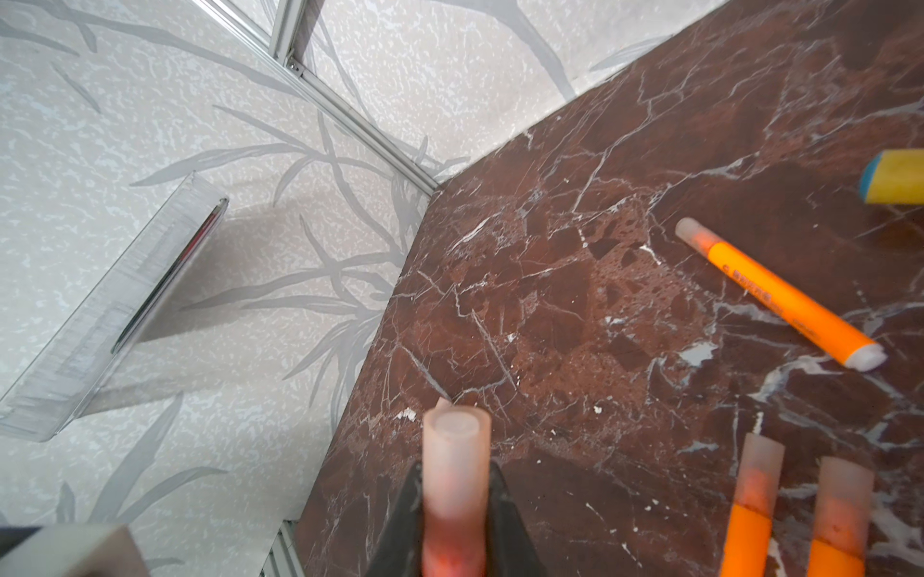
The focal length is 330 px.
1. Is the pen cap at (455,445) less than 1.8 inches away from the gripper tips or not? Reply YES or NO.
YES
